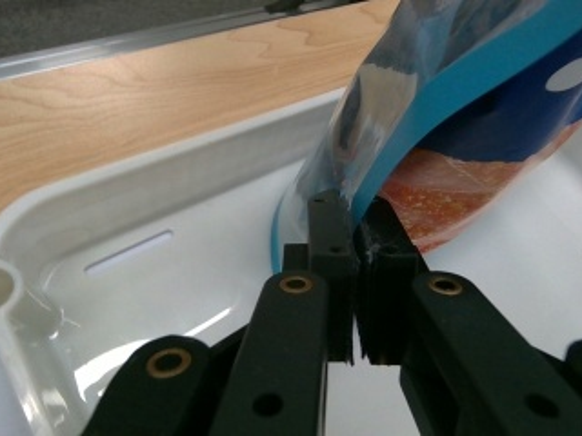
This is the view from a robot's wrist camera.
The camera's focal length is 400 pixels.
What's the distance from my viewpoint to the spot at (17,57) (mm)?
around 953 mm
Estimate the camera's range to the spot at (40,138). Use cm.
around 19.0 cm
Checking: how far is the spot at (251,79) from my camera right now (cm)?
around 24.4 cm
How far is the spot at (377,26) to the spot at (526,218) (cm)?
around 18.4 cm
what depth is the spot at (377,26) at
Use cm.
around 30.5 cm
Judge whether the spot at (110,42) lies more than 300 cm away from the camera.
no
